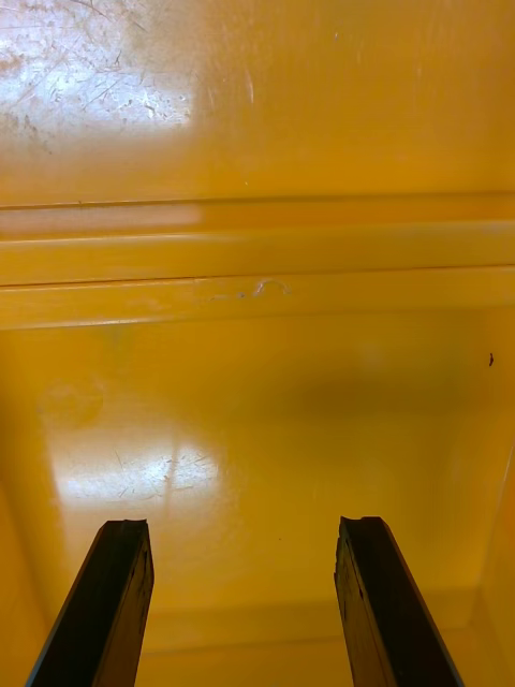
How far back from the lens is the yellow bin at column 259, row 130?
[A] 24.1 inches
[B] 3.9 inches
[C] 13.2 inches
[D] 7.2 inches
[D]
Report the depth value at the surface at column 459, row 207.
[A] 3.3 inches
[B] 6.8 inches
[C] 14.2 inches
[B]
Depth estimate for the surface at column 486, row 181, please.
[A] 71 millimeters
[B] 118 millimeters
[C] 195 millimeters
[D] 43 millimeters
[C]
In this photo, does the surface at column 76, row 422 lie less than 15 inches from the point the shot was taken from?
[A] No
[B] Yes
[B]
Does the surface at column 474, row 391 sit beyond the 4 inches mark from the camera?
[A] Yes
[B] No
[A]
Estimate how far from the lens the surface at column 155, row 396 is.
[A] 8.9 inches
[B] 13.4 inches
[A]
